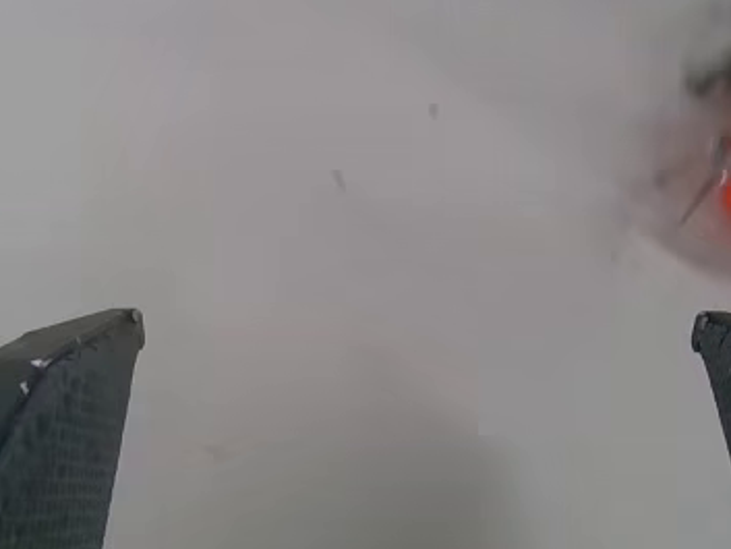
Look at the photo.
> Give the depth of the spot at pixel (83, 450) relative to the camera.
Estimated at 8.1 centimeters.
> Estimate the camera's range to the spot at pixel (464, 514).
Roughly 12.1 centimeters.
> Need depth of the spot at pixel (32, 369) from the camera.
That's 7.2 centimeters.
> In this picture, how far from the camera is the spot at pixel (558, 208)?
Around 15.4 centimeters.
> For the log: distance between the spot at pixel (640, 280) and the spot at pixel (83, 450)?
They're about 10.4 centimeters apart.
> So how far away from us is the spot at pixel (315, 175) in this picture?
Estimated at 14.9 centimeters.
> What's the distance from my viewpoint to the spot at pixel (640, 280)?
It's about 14.9 centimeters away.
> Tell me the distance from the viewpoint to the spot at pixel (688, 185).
The depth is 16.2 centimeters.
